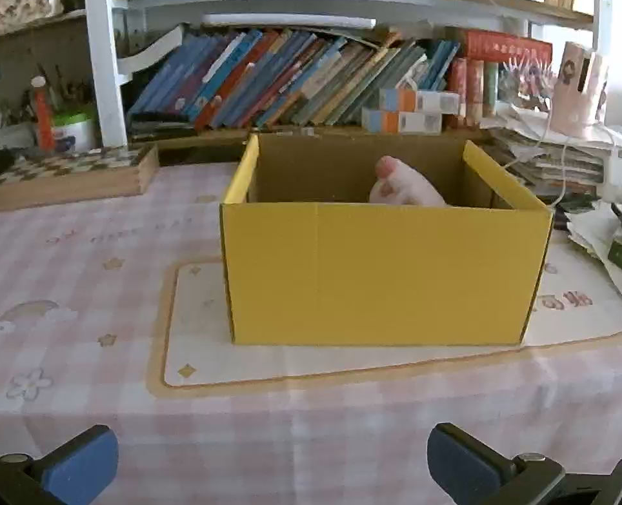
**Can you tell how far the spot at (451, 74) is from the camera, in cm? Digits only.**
89

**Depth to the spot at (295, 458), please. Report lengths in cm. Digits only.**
33

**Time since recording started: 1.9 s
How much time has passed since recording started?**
1.9 s

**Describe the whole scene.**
An open box stands on a table covered with a pale checked cloth, and a pink and white object pokes up inside it. Behind it is a shelf with a row of leaning books, with stacked papers to the right and a checkered board to the left. Two dark gripper fingers show at the bottom of the view.

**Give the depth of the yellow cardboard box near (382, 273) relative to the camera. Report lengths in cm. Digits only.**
34

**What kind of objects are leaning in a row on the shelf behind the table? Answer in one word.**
Books

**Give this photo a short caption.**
Yellow box on a checked tablecloth

